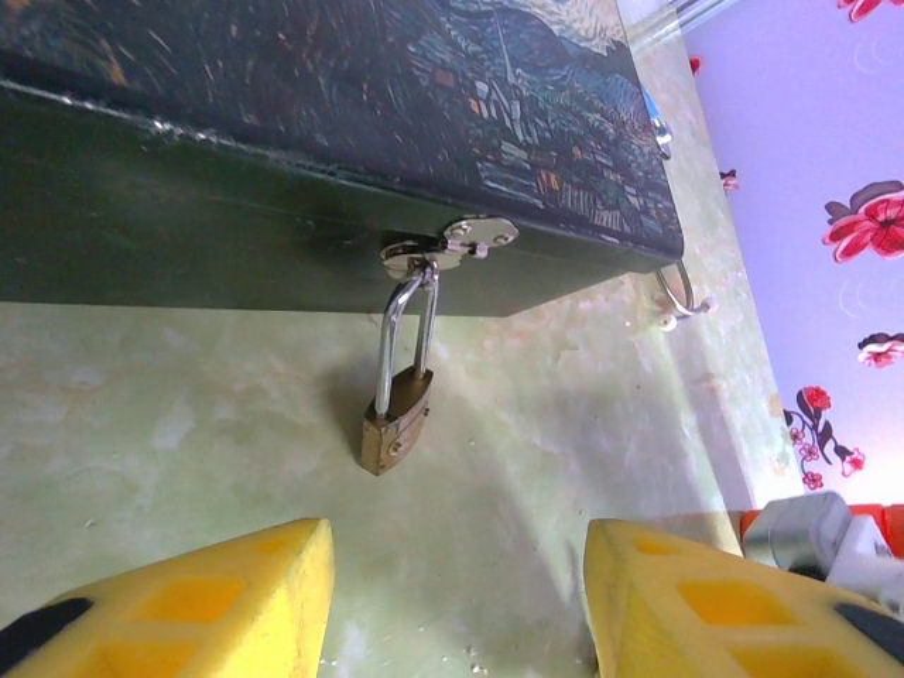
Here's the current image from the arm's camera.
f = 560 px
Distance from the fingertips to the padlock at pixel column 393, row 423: 0.075 m.
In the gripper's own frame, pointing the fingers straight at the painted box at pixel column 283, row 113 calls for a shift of 0.029 m left and 0.061 m up.
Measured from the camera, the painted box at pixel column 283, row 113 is 0.088 m away.
